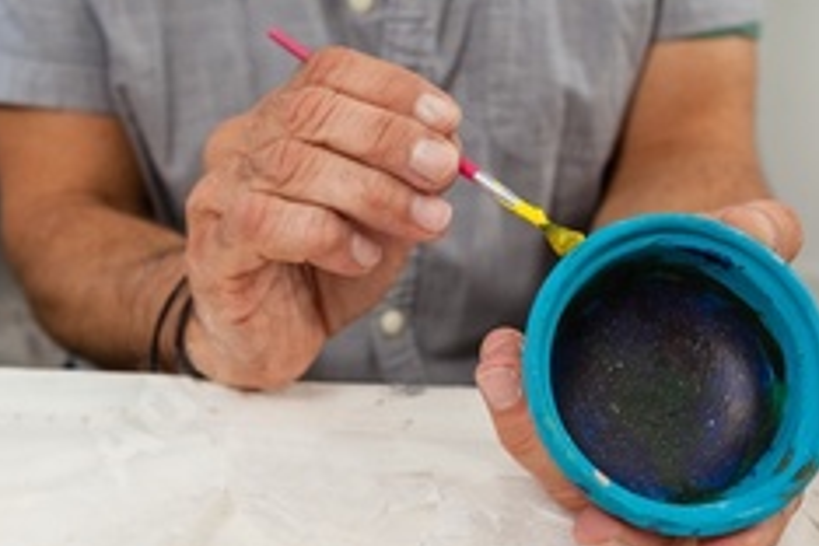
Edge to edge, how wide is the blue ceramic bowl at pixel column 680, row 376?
121 mm
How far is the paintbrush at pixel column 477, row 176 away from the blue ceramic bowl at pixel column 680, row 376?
119 mm
